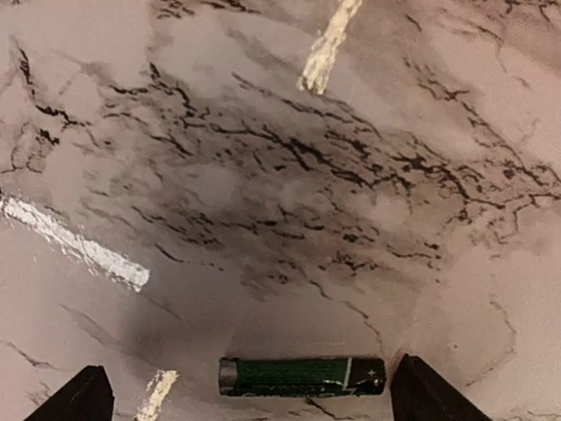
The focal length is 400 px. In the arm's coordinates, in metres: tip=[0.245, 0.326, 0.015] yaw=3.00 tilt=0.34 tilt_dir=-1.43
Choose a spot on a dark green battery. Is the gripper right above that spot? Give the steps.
Dark green battery: pixel (341, 376)
Spot straight below the gripper: (253, 385)
Offset right in the image ≈ 0.023 m
Offset up in the image ≈ 0.004 m
Image right, in the arm's axes = (cos(yaw), sin(yaw)) = (cos(3.00), sin(3.00)) = (-0.990, 0.141)
Image up, in the arm's axes = (-sin(yaw), cos(yaw)) = (-0.141, -0.990)
Move = offset right · image right + offset up · image up = 0.023 · (-0.990, 0.141) + 0.004 · (-0.141, -0.990) = (-0.023, -0.001) m
New position = tip + move = (0.245, 0.326) + (-0.023, -0.001) = (0.222, 0.325) m
Distance to move = √((-0.023)² + (-0.001)²) = 0.023 m
Lined up (within 0.02 m)? 0.023 ≥ 0.02, so no
